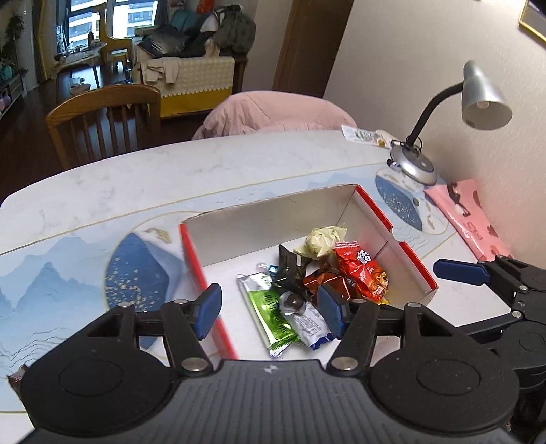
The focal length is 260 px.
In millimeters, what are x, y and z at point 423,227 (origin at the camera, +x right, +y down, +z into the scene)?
(363, -2, 529)

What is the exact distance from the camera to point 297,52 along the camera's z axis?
6.170 feet

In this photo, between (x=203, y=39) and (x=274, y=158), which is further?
(x=203, y=39)

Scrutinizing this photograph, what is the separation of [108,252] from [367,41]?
1.185 meters

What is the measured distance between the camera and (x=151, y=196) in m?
0.429

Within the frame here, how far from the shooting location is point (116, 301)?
0.978 ft

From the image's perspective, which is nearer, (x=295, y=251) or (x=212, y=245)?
(x=212, y=245)

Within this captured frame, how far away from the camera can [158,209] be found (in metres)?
0.415

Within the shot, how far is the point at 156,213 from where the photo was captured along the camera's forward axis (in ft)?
1.340

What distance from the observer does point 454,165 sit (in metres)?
0.704

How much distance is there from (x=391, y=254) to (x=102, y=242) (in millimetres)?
453

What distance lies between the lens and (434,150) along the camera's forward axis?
75.7 centimetres

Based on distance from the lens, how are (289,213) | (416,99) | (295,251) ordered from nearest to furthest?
(289,213)
(295,251)
(416,99)

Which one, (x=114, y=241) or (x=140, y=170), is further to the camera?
(x=140, y=170)

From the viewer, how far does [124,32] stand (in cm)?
280.5

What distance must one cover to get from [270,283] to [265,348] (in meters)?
0.089

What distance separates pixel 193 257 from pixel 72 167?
858 mm

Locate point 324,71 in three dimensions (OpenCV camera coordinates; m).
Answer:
(0.544, -1.559, 2.170)

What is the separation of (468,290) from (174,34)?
107.94 inches

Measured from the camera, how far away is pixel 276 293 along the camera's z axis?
1.102ft

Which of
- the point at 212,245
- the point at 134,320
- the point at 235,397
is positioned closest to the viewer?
the point at 235,397

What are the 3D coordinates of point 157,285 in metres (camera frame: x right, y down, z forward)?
(-0.159, 0.081, 0.330)

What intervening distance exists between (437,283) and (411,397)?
1.643 feet
